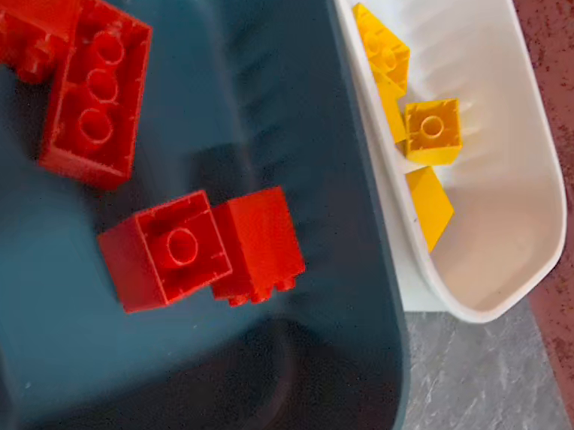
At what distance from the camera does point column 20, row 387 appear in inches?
6.6 inches
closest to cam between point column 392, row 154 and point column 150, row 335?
point column 150, row 335
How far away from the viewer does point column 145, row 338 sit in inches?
8.1 inches
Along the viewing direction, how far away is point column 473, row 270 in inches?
13.5 inches
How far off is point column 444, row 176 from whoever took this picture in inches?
15.2 inches
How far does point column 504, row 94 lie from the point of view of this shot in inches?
14.2 inches
